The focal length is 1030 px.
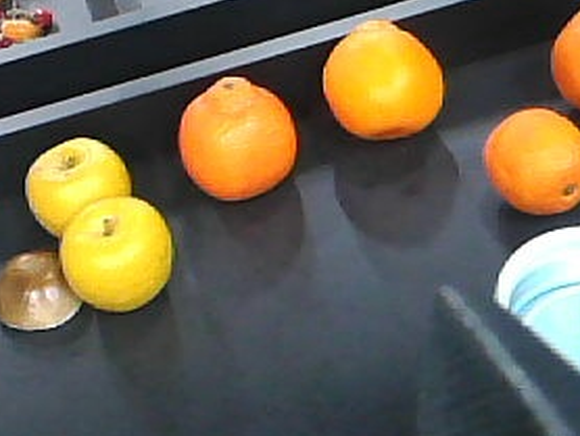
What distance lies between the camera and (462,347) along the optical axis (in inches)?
4.17

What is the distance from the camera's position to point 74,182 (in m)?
0.78

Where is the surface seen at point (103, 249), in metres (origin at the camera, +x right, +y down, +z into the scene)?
(-0.130, 0.022, 0.721)

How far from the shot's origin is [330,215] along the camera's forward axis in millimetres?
799

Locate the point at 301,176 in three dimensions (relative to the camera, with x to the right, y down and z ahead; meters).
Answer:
(0.009, -0.034, 0.836)

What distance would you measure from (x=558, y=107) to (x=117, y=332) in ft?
1.29

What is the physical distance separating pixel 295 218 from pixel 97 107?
0.19 m

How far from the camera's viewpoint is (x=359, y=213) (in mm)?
796

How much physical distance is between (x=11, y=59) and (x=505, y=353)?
0.85 meters

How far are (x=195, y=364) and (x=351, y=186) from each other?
0.639 ft

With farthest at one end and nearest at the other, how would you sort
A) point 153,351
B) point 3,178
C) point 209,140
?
point 3,178
point 209,140
point 153,351

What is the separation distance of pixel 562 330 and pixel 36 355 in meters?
0.37

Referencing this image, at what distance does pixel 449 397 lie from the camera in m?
0.11

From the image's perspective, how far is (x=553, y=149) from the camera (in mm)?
728

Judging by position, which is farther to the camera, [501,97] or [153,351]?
[501,97]

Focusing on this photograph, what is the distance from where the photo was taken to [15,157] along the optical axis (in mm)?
843

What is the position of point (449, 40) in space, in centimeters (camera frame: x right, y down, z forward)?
(13.5, -15.1, 88.1)

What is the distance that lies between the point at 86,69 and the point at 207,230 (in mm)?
220

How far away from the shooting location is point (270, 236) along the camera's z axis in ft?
2.60

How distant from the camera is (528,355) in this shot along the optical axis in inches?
3.97

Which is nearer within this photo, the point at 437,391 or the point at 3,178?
the point at 437,391

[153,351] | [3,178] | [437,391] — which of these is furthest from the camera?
[3,178]
